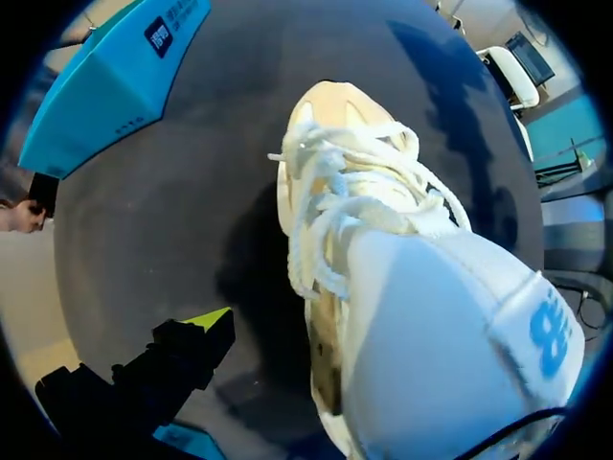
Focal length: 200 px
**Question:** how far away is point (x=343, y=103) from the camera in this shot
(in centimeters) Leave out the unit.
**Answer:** 10.6

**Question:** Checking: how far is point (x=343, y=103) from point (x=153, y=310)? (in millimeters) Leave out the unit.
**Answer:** 246

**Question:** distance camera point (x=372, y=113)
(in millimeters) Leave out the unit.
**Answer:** 106

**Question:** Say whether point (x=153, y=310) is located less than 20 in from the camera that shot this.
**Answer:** Yes

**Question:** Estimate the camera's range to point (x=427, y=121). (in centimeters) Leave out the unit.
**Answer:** 17.6

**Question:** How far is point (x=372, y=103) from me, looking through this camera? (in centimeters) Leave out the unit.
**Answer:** 10.9

